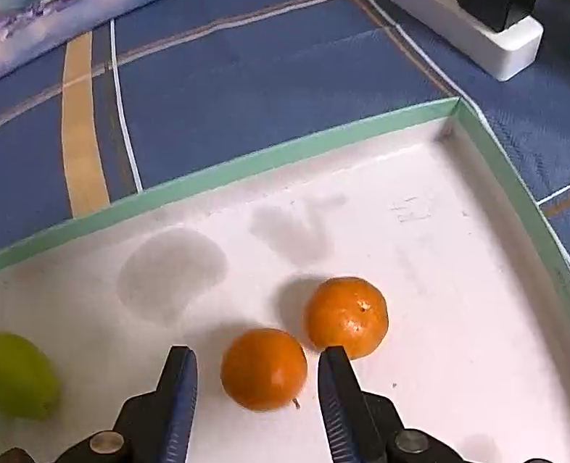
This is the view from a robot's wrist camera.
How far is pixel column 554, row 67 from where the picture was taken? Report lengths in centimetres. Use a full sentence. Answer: The camera sees pixel column 554, row 67 at a depth of 25.4 centimetres.
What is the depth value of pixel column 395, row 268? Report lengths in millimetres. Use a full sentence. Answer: Relative to the camera, pixel column 395, row 268 sits at a depth of 206 millimetres.
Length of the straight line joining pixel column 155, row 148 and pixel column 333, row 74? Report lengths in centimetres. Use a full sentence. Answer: The Euclidean distance from pixel column 155, row 148 to pixel column 333, row 74 measures 12.0 centimetres.
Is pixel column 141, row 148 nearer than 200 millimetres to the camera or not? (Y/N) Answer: N
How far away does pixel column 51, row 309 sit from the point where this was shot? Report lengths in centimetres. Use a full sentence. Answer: Seen from the camera, pixel column 51, row 309 lies at a depth of 21.8 centimetres.
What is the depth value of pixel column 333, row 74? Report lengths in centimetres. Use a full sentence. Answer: Measured from the camera, pixel column 333, row 74 is 26.8 centimetres away.
